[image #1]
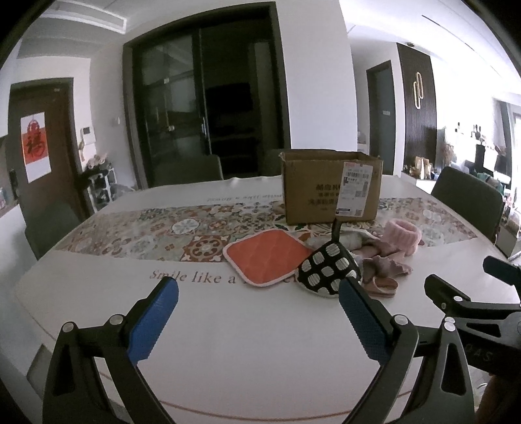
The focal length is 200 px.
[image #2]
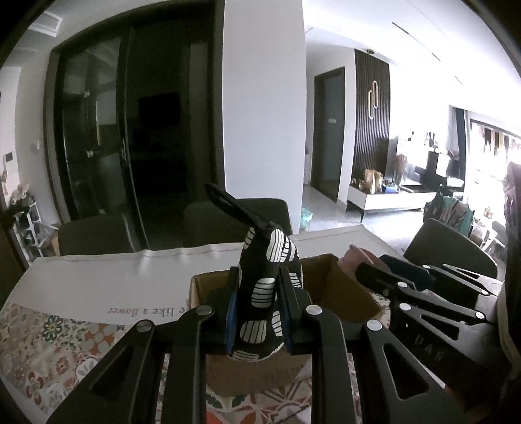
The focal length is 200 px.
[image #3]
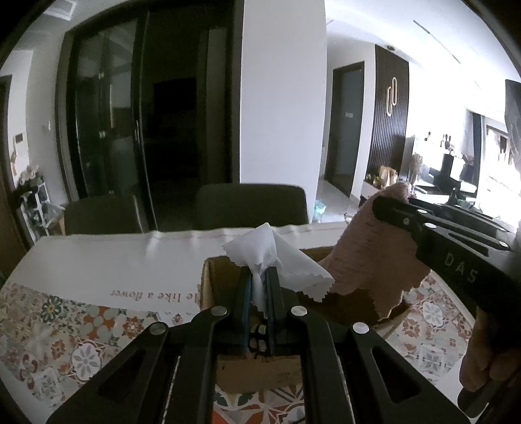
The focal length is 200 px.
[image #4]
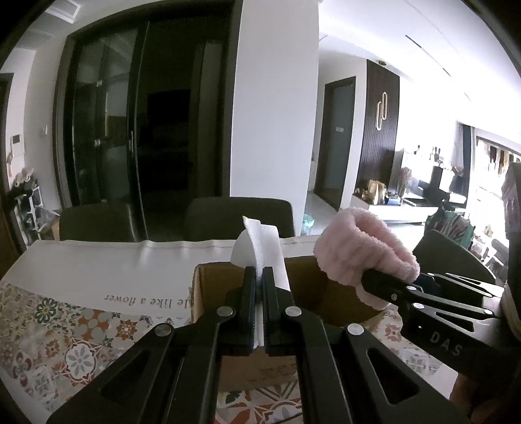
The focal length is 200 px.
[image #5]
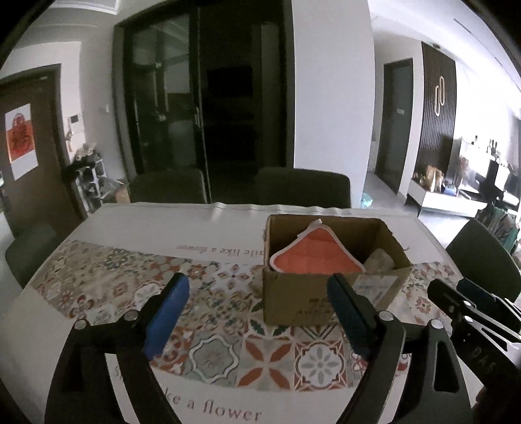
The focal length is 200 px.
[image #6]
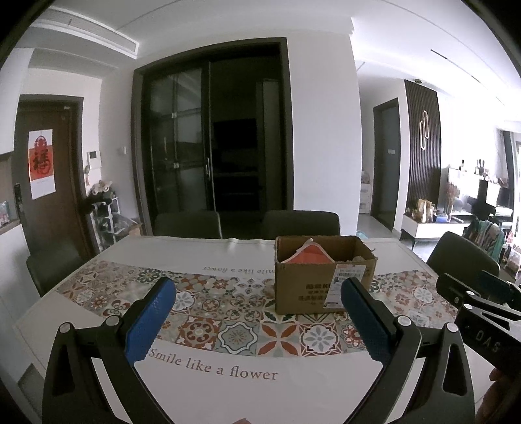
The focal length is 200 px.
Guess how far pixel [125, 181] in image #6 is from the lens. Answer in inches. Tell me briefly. Its depth is about 69.7 inches.
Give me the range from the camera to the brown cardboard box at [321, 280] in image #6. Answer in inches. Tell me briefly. 16.2 inches from the camera.
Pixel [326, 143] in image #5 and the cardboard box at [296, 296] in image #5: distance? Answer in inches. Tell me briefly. Around 52.2 inches, point to point.
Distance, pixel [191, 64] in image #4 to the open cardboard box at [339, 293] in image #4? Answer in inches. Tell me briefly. I'd say 64.6 inches.
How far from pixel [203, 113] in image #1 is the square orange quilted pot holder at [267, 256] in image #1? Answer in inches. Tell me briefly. I get 65.9 inches.
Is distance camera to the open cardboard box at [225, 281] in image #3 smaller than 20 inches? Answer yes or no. yes
